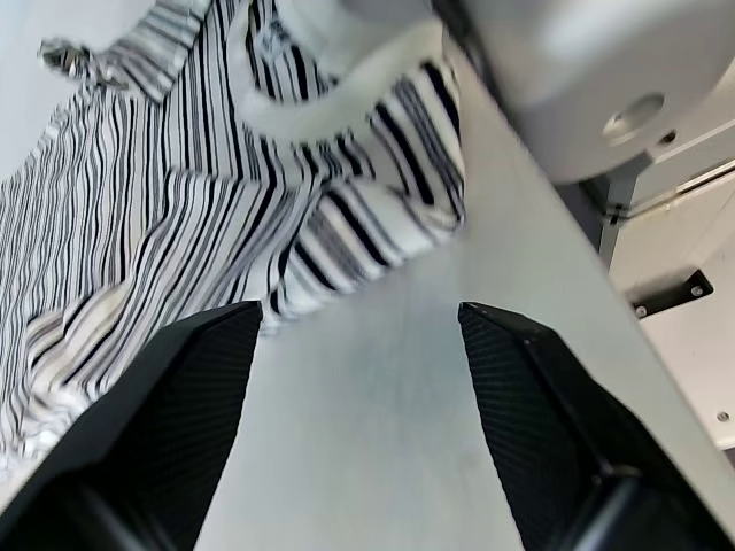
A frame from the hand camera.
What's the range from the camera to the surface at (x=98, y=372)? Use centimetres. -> about 18.0 centimetres
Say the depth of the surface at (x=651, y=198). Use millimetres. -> about 234 millimetres
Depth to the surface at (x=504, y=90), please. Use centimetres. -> about 13.4 centimetres
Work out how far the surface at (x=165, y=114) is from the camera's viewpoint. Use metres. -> about 0.219 metres
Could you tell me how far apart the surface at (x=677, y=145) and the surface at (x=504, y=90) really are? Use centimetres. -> about 12.6 centimetres
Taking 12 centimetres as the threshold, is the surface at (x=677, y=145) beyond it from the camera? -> yes
